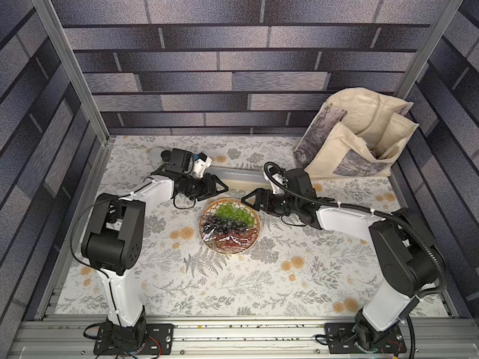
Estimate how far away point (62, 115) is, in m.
0.969
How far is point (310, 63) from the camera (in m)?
1.026
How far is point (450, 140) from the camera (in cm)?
86.0
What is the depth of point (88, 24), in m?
0.900
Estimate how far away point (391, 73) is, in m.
1.052
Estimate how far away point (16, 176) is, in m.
0.751
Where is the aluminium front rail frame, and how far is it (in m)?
(448, 341), 0.898 m
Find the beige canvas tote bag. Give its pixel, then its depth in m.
(357, 133), 1.091 m
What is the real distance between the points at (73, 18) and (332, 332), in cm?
118.5
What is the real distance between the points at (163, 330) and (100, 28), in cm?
92.5
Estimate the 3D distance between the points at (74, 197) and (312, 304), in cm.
88.3
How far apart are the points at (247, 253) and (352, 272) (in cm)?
32.2
